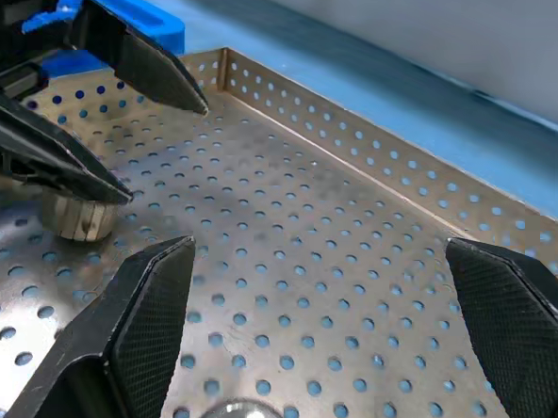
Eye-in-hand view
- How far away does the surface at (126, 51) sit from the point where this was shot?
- 18.8 cm
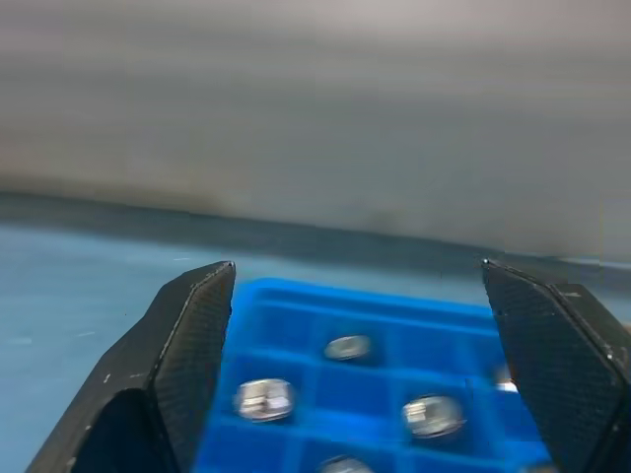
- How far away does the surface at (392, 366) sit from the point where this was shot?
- 27.1 cm
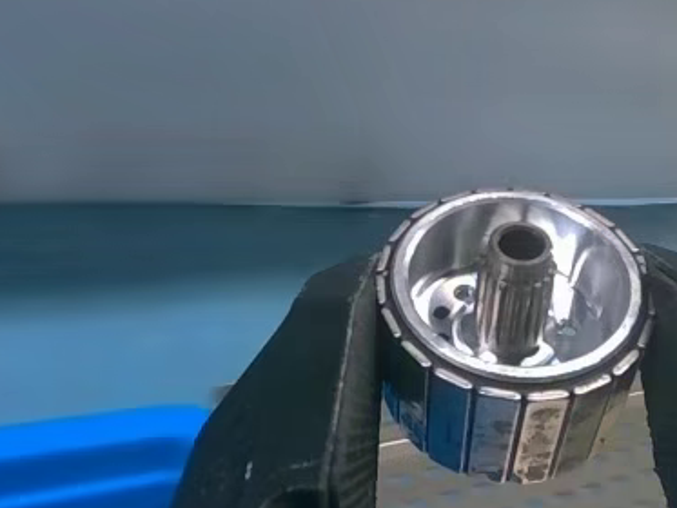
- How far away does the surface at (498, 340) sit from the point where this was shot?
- 8.9 cm
